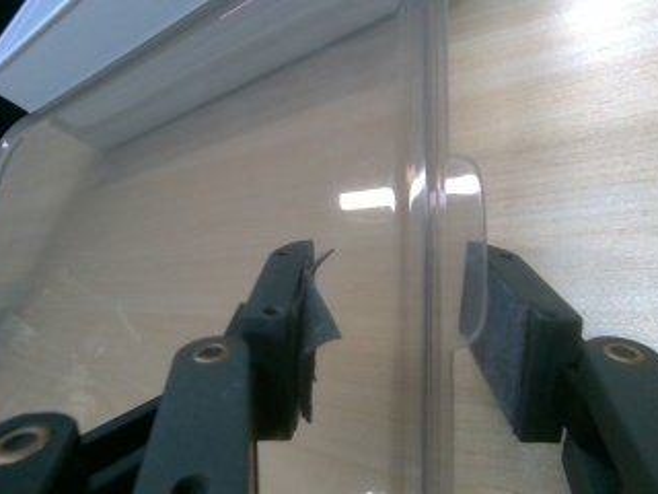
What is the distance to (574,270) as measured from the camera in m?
0.111

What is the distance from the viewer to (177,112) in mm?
275

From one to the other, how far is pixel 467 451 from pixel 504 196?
0.069 meters

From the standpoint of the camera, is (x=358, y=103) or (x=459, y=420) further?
(x=358, y=103)

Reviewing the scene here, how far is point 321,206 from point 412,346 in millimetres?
78

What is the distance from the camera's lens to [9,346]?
0.947ft

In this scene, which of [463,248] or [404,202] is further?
[404,202]

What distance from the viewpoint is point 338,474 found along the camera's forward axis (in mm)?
107

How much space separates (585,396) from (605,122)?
0.297ft

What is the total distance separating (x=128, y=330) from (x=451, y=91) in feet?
0.597

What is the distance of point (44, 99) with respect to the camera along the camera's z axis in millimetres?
280

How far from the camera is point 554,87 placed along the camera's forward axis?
13.6 centimetres

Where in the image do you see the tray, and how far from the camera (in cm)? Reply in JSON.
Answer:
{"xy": [89, 42], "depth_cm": 23.3}

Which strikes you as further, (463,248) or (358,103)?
(358,103)

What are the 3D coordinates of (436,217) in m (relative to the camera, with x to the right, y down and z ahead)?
(0.030, -0.008, 0.123)

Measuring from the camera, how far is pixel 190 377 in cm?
6.3

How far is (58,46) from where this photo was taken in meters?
0.238

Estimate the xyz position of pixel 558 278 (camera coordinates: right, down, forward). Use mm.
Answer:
(59, 8, 112)
